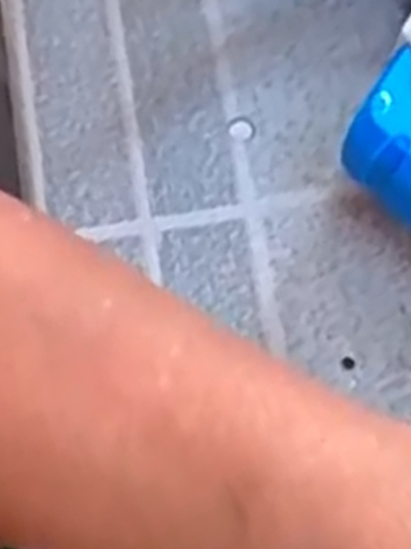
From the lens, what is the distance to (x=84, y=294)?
23.8 cm

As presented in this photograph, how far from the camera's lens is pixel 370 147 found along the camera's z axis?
26.1 centimetres

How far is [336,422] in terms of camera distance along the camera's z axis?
224mm

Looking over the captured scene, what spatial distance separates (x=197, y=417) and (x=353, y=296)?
75 millimetres

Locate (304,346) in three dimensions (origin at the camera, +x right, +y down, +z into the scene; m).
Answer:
(0.025, 0.019, 0.276)

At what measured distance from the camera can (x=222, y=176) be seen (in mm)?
297

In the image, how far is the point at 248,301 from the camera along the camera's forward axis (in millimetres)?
281

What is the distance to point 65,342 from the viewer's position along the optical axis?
0.759ft

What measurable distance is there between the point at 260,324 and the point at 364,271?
0.102ft

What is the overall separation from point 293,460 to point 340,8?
0.151m

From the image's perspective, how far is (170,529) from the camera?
0.218 m

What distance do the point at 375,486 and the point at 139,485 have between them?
1.88 inches

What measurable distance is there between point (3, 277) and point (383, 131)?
95 millimetres

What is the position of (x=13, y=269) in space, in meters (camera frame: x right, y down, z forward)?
(-0.042, -0.001, 0.238)

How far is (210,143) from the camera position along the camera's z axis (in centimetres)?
30.0

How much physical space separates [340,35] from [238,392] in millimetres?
129

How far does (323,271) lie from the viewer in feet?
0.927

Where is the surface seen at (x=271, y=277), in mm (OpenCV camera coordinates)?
(17, 1, 283)
